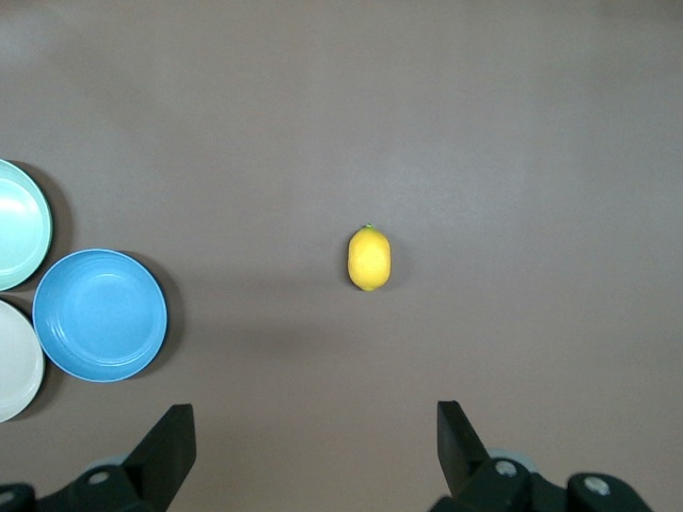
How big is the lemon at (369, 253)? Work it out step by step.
Physical size ≈ 9.3 cm
Edges: (369, 224), (369, 290)
Apparent size = 290 - 224 = 66 px
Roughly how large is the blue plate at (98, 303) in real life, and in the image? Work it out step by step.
Physical size ≈ 19.9 cm
Edges: (33, 315), (167, 315)
Apparent size = 167 - 33 = 134 px
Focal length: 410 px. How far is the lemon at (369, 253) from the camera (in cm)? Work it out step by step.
Distance = focal length × physical size / apparent size = 410 × 9.3 / 66 = 57.8 cm
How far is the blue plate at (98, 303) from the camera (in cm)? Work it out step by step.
Distance = focal length × physical size / apparent size = 410 × 19.9 / 134 = 60.9 cm
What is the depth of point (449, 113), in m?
0.597
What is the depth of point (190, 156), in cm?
60.9
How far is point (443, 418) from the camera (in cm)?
13.9
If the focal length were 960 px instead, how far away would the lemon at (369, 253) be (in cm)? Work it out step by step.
Distance = focal length × physical size / apparent size = 960 × 9.3 / 66 = 135.3 cm
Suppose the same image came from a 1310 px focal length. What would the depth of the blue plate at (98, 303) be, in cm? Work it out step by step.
Distance = focal length × physical size / apparent size = 1310 × 19.9 / 134 = 194.5 cm
